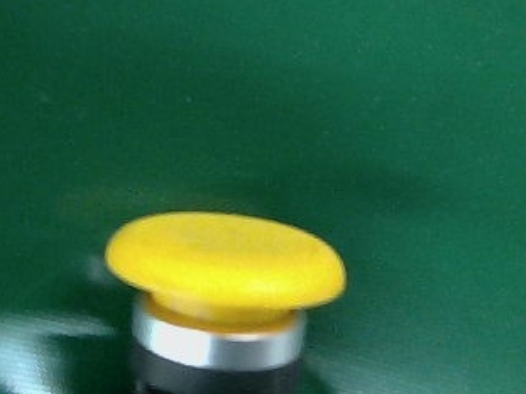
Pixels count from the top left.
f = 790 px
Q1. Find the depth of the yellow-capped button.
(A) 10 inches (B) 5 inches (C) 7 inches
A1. B

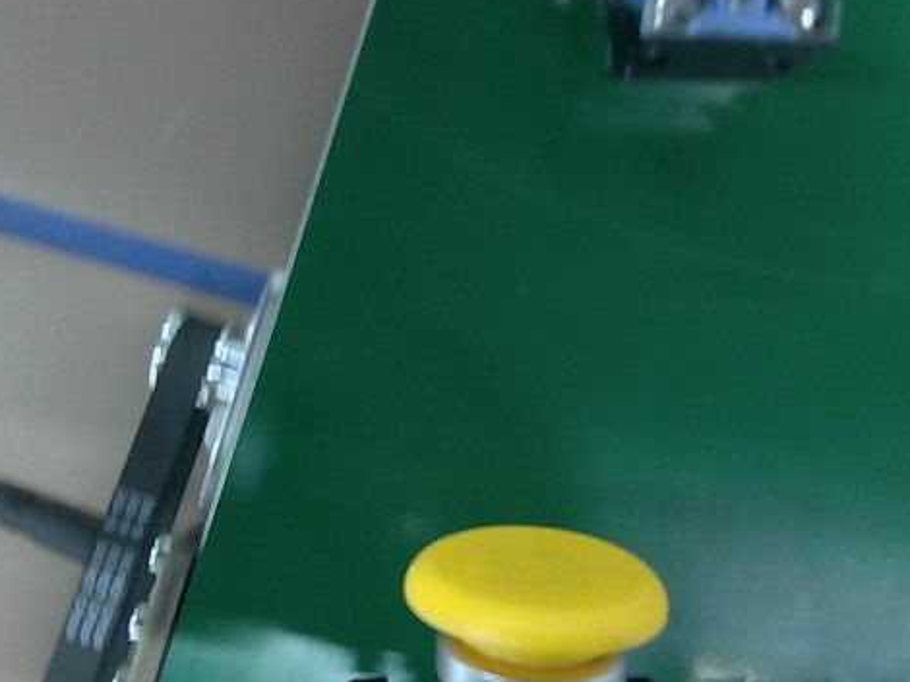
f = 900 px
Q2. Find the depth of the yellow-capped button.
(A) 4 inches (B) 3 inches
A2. A

